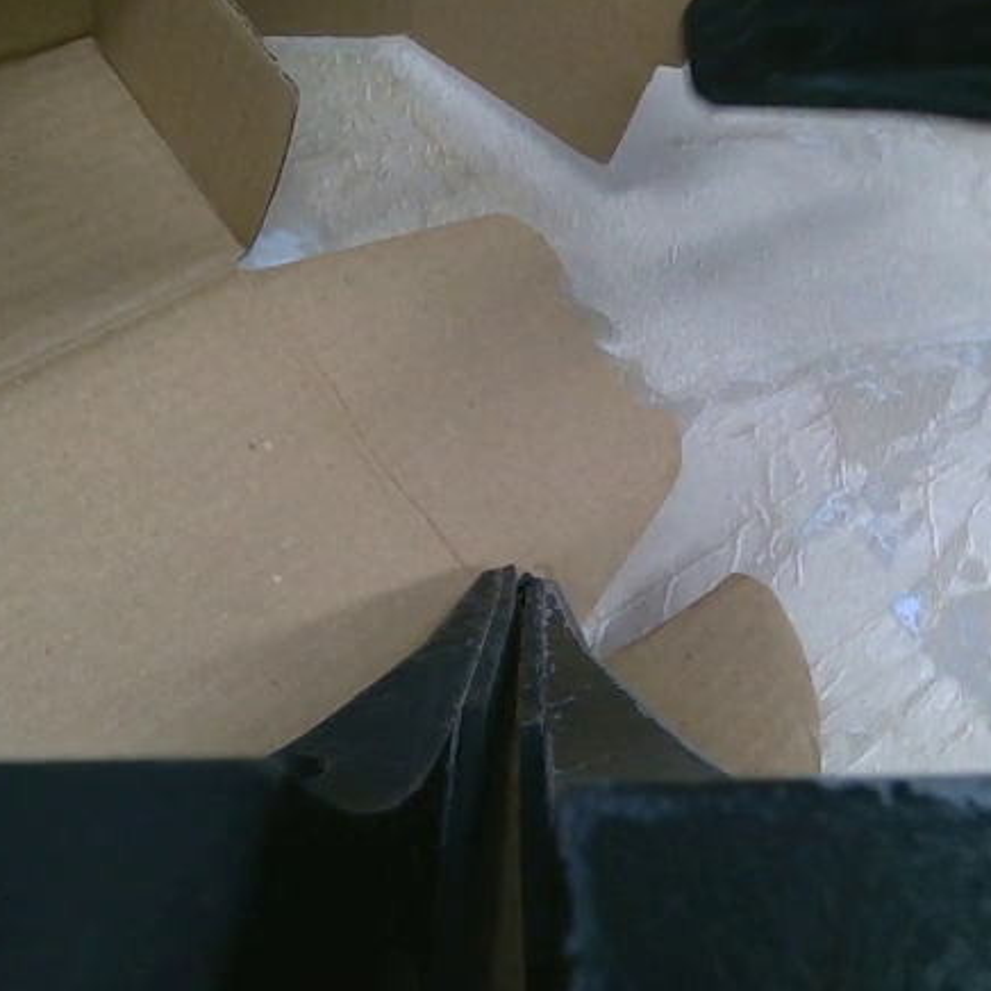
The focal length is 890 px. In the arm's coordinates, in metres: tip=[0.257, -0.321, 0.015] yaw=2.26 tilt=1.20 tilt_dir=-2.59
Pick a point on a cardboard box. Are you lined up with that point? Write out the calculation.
Cardboard box: pixel (157, 496)
Where the gripper would land if it went straight down: (509, 605)
Gap right in the picture ~ -0.058 m
Gap up in the picture ~ 0.013 m
Picture right, in the arm's axes = (cos(yaw), sin(yaw)) = (cos(2.26), sin(2.26)) = (-0.636, 0.772)
Picture up, in the arm's axes = (-sin(yaw), cos(yaw)) = (-0.772, -0.636)
Move = gap right * picture right + gap up * picture up = -0.058 * (-0.636, 0.772) + 0.013 * (-0.772, -0.636) = (0.027, -0.053) m
Target = tip + move = (0.257, -0.321) + (0.027, -0.053) = (0.284, -0.374) m
Distance to move = sqrt(0.027**2 + (-0.053)**2) = 0.059 m
Lined up (within 0.02 m)? 0.059 >= 0.02, so no
